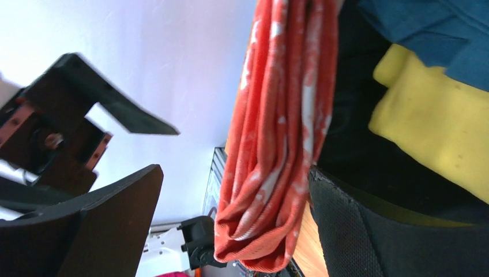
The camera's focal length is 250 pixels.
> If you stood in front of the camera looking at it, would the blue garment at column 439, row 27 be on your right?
no
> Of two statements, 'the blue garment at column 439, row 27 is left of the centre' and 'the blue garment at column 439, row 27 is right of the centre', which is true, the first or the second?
the second
